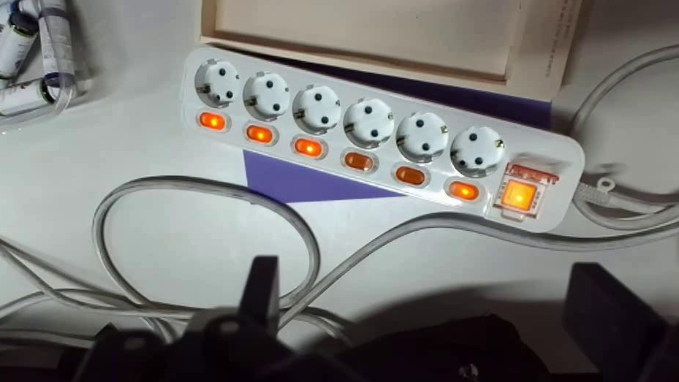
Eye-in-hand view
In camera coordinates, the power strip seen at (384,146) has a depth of 16.3 inches.
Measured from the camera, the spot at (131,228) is 20.3 inches away.
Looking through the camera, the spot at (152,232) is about 20.2 inches away.
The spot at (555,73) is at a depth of 15.7 inches.
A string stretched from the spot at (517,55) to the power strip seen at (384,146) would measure 4.6 inches.
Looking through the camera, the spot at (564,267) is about 17.8 inches away.
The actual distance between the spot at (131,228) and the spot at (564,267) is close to 15.6 inches.
